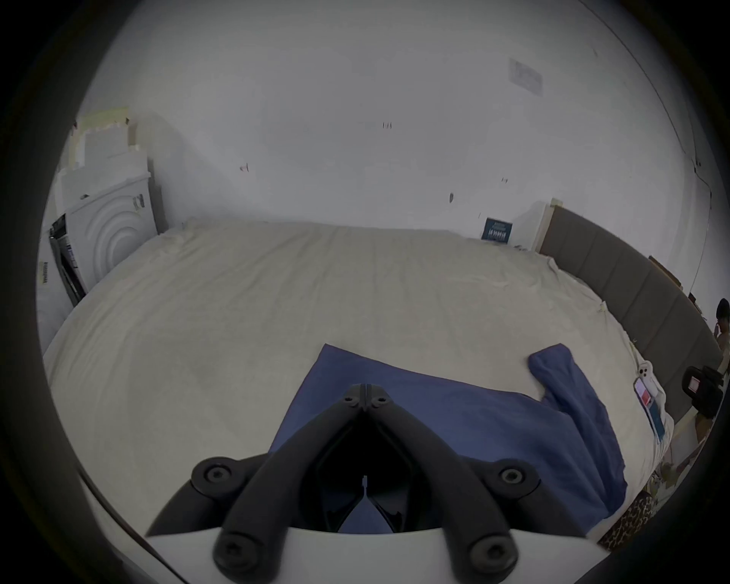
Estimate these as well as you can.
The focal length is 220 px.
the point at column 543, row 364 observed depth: 31.7 centimeters
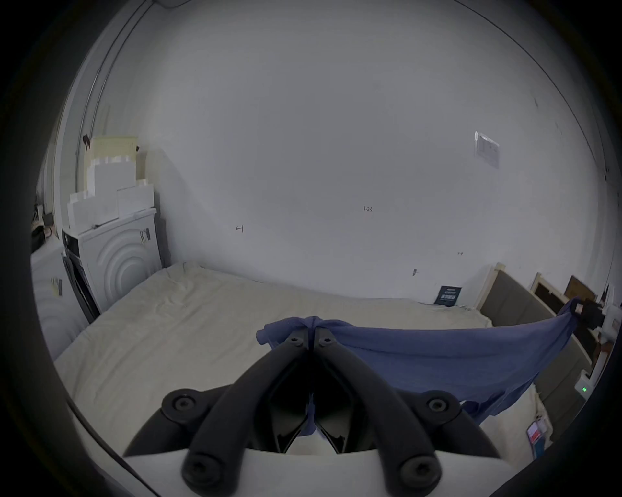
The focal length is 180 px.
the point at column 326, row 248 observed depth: 92.1 centimeters
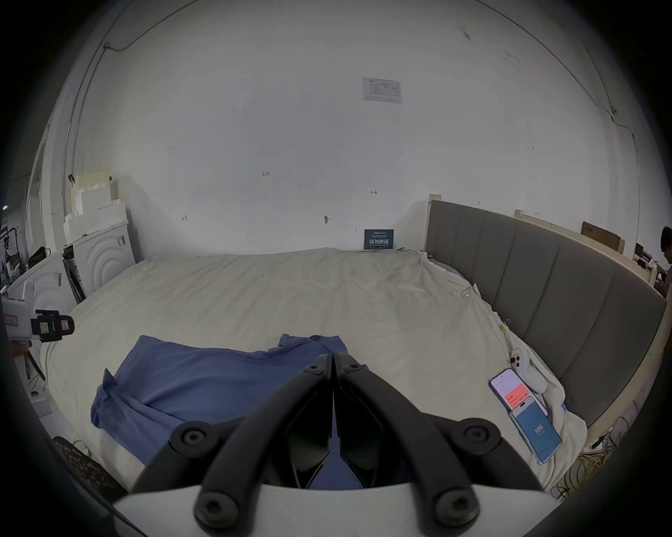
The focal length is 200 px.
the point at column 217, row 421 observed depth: 24.7 centimeters
